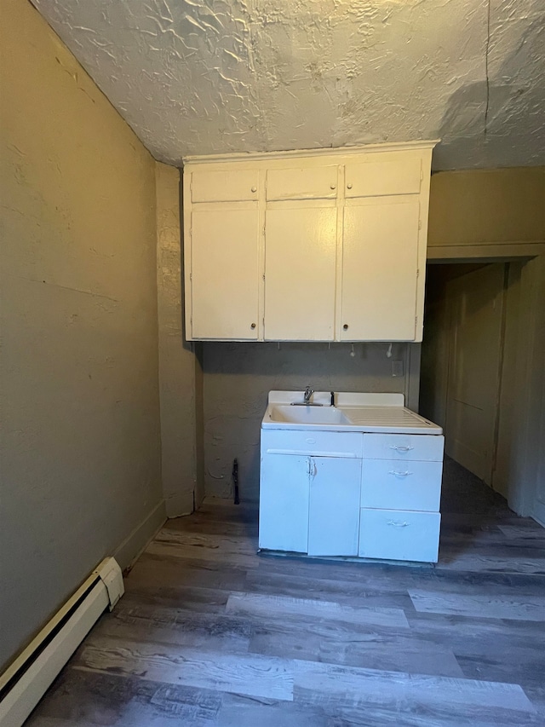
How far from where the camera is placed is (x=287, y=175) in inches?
70.7

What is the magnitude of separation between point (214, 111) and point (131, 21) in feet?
1.48

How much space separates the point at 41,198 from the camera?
1.10 meters

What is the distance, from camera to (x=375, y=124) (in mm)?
1568

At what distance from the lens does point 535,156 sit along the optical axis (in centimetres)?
183

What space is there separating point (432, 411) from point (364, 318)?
106 inches

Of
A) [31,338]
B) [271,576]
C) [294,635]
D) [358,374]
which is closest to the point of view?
[31,338]

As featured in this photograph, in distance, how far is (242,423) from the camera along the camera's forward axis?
2383 mm

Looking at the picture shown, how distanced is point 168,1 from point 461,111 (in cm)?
138

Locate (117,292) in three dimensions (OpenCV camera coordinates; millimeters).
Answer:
(-822, -376, 1579)

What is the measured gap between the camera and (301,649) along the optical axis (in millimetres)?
1215

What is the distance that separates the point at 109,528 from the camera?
60.2 inches

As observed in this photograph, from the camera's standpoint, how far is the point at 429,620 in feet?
4.48

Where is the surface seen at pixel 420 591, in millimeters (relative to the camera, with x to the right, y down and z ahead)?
(761, 1175, 1528)

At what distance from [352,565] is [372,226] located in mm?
1992

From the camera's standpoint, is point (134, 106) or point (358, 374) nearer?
point (134, 106)

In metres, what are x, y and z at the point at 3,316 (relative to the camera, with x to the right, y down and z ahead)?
(-0.87, -0.15, 0.97)

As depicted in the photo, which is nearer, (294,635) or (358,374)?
(294,635)

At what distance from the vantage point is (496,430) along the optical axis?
103 inches

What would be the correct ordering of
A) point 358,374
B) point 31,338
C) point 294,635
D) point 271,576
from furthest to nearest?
point 358,374, point 271,576, point 294,635, point 31,338

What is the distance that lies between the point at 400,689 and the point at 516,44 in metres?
2.48

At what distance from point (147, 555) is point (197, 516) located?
443 millimetres

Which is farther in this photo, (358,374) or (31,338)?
(358,374)
